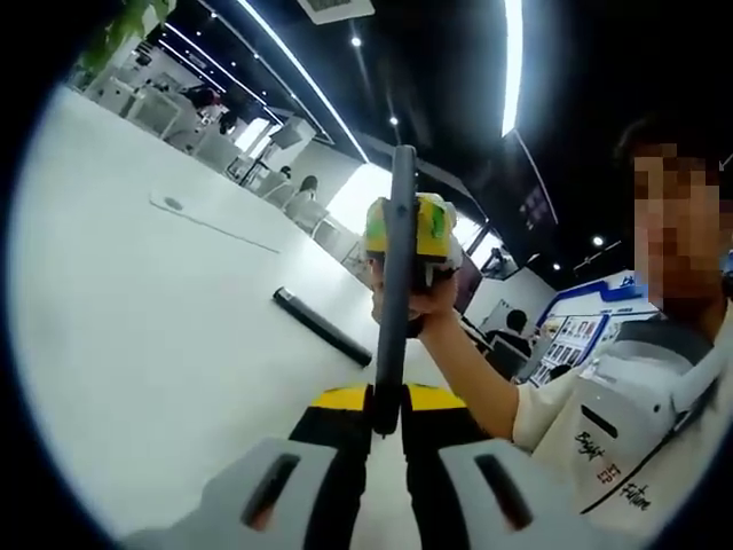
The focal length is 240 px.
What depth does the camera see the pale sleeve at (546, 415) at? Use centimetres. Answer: 24.9 centimetres
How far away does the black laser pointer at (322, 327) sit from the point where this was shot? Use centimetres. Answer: 28.9 centimetres
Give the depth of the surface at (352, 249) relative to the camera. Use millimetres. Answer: 4960 millimetres
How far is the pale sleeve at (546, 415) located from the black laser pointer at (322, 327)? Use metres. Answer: 0.345 metres
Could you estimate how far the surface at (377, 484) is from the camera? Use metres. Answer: 0.126 metres
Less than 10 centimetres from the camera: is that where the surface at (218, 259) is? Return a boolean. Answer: false
